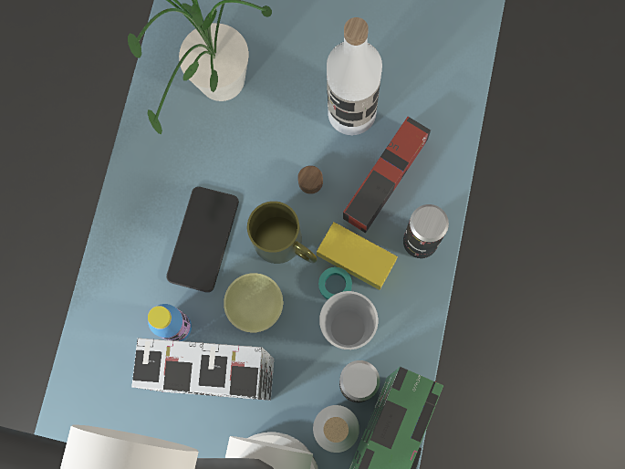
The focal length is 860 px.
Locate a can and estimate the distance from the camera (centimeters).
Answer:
(425,231), 118.2 centimeters

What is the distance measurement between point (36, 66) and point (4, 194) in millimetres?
340

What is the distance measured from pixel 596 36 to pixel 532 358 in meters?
0.812

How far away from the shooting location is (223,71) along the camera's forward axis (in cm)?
128.1

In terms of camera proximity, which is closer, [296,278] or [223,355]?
[223,355]

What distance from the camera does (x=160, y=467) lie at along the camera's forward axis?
0.671m

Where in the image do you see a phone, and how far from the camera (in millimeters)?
(203, 239), 1317 millimeters

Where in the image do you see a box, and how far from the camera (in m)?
(203, 369), 1.073 m

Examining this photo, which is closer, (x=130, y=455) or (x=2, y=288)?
(x=130, y=455)

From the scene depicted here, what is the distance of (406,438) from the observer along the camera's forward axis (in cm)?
98.5

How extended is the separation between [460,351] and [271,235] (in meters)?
0.829

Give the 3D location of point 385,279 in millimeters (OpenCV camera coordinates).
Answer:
(109, 67, 1294)

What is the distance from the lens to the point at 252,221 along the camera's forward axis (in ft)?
4.120

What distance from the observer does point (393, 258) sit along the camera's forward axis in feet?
4.186

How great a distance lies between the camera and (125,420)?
4.175ft

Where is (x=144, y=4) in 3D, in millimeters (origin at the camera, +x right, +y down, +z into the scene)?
(-429, -589, 2198)

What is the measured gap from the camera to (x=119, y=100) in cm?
214.5

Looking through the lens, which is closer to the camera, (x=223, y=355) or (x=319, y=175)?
(x=223, y=355)

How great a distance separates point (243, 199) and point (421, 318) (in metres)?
0.328

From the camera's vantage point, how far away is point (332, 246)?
1.282 m
